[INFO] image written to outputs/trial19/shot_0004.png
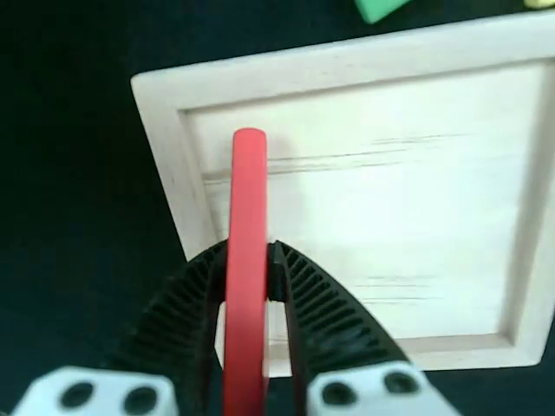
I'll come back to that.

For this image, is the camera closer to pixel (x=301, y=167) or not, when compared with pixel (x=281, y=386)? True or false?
true
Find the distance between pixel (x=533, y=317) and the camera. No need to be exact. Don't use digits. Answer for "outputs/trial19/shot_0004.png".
six inches
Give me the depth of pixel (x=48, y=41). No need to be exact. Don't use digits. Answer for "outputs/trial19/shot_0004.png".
five inches
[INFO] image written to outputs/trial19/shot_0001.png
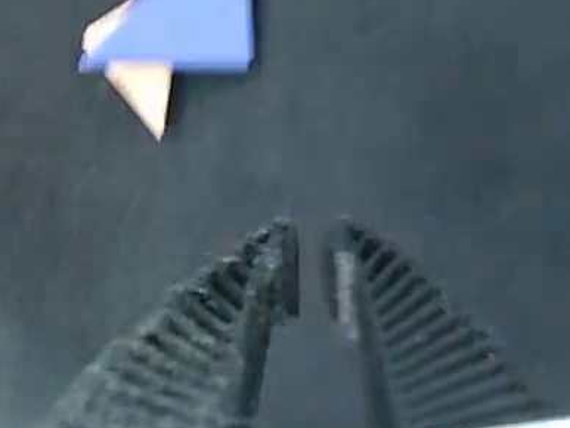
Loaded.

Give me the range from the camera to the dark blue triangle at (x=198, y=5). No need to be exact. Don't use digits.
eight inches
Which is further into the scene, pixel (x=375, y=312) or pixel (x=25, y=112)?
pixel (x=25, y=112)
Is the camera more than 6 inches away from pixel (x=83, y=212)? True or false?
true
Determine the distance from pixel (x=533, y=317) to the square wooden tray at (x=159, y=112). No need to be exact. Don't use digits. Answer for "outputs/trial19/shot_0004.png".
six inches
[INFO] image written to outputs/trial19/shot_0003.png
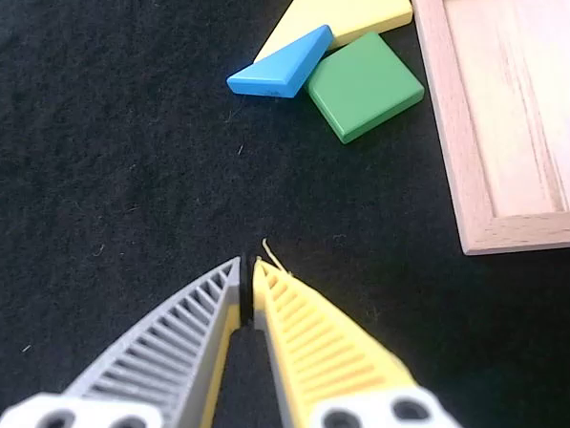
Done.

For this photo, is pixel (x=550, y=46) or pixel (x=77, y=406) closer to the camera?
pixel (x=77, y=406)
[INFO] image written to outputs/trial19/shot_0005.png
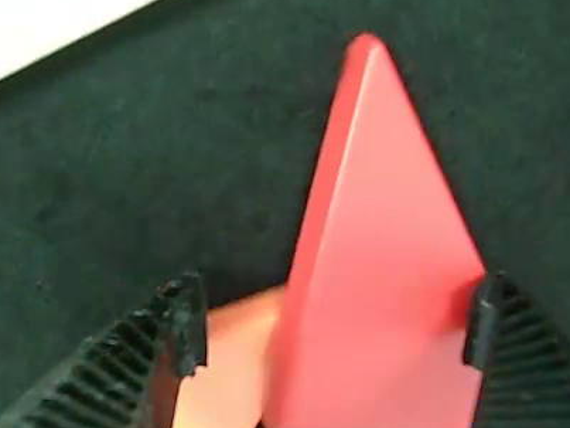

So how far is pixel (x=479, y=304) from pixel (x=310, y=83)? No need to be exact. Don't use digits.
two inches
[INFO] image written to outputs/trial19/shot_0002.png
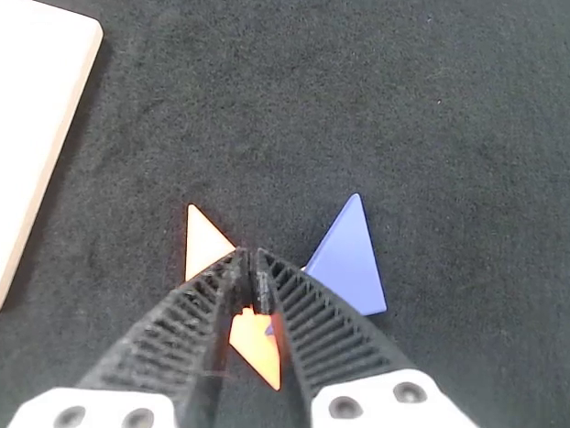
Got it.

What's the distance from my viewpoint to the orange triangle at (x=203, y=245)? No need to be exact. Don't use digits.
six inches
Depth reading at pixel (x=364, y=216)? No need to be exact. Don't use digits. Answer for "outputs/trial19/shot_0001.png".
eight inches
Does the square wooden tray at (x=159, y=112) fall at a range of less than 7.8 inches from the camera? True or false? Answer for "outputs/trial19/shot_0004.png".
true
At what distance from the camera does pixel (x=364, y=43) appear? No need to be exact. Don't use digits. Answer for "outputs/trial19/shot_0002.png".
eight inches
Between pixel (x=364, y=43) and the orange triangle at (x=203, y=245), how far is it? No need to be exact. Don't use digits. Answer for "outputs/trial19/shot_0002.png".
five inches
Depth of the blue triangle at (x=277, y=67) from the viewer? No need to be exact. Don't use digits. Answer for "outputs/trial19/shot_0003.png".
seven inches
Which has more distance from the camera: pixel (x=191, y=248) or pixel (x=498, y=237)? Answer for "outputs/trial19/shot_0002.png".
pixel (x=498, y=237)
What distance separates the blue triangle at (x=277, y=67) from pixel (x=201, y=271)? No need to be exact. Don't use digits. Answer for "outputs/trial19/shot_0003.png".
three inches
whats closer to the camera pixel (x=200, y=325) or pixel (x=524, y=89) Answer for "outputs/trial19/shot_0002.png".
pixel (x=200, y=325)
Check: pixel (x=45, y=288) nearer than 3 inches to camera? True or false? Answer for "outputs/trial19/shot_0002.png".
false
